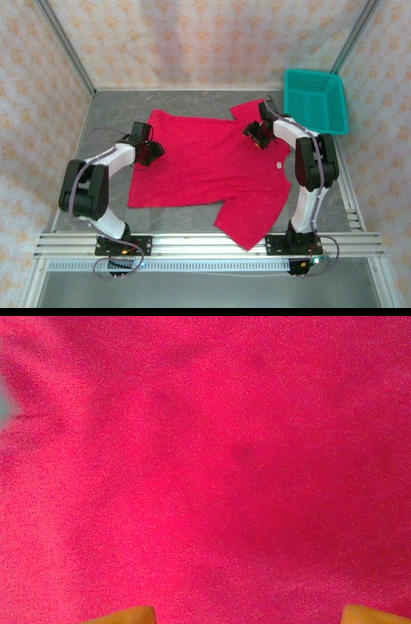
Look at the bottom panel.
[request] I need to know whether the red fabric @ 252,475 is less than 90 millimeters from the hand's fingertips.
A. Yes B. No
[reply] A
